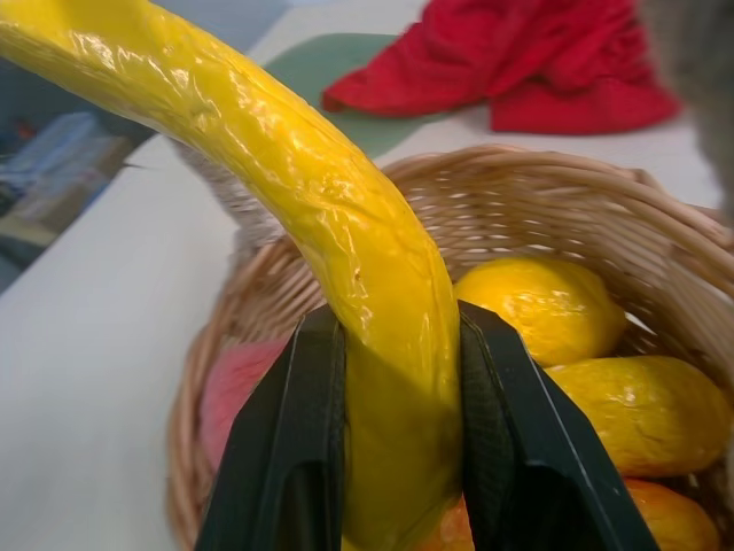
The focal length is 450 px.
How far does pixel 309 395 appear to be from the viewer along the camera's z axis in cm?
6.2

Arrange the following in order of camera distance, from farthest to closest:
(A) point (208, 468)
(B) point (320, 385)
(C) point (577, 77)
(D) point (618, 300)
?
(C) point (577, 77) → (D) point (618, 300) → (A) point (208, 468) → (B) point (320, 385)

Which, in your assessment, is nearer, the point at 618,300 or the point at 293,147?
the point at 293,147

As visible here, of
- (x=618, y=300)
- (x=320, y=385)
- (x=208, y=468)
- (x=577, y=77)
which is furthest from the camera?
(x=577, y=77)

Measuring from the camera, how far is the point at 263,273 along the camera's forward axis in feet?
0.685

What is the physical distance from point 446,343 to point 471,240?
170 mm

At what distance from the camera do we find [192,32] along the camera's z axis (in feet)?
0.271

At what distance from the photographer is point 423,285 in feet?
0.248

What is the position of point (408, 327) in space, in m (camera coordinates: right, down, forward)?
(0.008, 0.008, 0.073)

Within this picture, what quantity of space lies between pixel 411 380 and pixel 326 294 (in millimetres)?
21

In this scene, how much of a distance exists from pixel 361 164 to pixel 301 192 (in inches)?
0.50

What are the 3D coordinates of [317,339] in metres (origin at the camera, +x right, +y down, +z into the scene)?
(-0.007, 0.010, 0.074)

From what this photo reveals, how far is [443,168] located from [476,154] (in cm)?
1.7

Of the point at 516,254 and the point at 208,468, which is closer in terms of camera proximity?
the point at 208,468

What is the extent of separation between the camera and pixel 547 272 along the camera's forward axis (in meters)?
0.194

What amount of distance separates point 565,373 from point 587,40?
0.279m

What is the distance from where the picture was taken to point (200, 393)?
0.526 ft

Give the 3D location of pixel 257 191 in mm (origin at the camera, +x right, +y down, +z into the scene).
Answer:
(-19, -15, 82)

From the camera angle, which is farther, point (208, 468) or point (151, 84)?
point (208, 468)

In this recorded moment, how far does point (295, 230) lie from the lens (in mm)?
80

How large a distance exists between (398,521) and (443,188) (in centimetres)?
17.4

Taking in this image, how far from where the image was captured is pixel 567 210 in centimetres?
19.7

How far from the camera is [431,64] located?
16.62 inches
